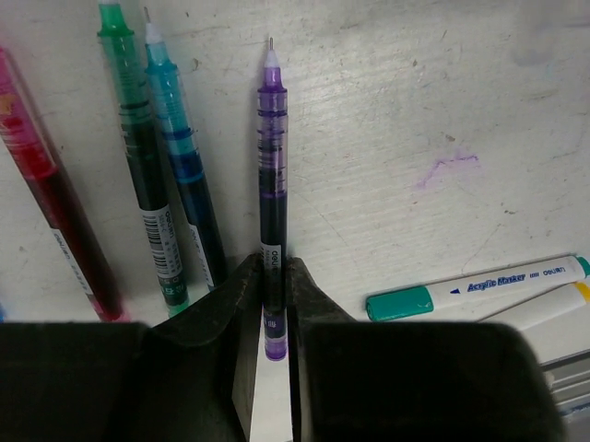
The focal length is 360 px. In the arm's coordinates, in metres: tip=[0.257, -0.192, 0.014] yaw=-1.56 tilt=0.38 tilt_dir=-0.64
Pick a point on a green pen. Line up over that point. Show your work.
Green pen: at (143, 166)
Spot straight below the gripper: (275, 265)
Error right in the image: about -0.040 m
Error up in the image: about 0.051 m
Image right, in the arm's axes = (cos(yaw), sin(yaw)) = (cos(-1.56), sin(-1.56)) = (0.011, -1.000)
Image up, in the arm's axes = (-sin(yaw), cos(yaw)) = (1.000, 0.011)
Move = error right * image right + error up * image up = -0.040 * (0.011, -1.000) + 0.051 * (1.000, 0.011) = (0.051, 0.041) m
Target = tip + move = (0.257, -0.192) + (0.051, 0.041) = (0.308, -0.151) m
Length of the move = sqrt(0.051^2 + 0.041^2) = 0.065 m
Lined up before the move (within 0.02 m)? 0.065 >= 0.02, so no
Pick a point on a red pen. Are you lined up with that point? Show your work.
Red pen: at (55, 203)
Spot straight below the gripper: (275, 265)
Error right in the image: about -0.069 m
Error up in the image: about 0.042 m
Image right, in the arm's axes = (cos(yaw), sin(yaw)) = (cos(-1.56), sin(-1.56)) = (0.011, -1.000)
Image up, in the arm's axes = (-sin(yaw), cos(yaw)) = (1.000, 0.011)
Move = error right * image right + error up * image up = -0.069 * (0.011, -1.000) + 0.042 * (1.000, 0.011) = (0.041, 0.069) m
Target = tip + move = (0.257, -0.192) + (0.041, 0.069) = (0.298, -0.123) m
Length of the move = sqrt(0.041^2 + 0.069^2) = 0.080 m
Lined up (within 0.02 m)? 0.080 >= 0.02, so no
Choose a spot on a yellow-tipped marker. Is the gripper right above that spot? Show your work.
Yellow-tipped marker: at (550, 305)
Spot straight below the gripper: (275, 265)
Error right in the image: about 0.159 m
Error up in the image: about -0.058 m
Image right, in the arm's axes = (cos(yaw), sin(yaw)) = (cos(-1.56), sin(-1.56)) = (0.011, -1.000)
Image up, in the arm's axes = (-sin(yaw), cos(yaw)) = (1.000, 0.011)
Move = error right * image right + error up * image up = 0.159 * (0.011, -1.000) + (-0.058) * (1.000, 0.011) = (-0.056, -0.160) m
Target = tip + move = (0.257, -0.192) + (-0.056, -0.160) = (0.201, -0.352) m
Length of the move = sqrt((-0.056)^2 + (-0.160)^2) = 0.170 m
Lined up (within 0.02 m)? 0.170 >= 0.02, so no
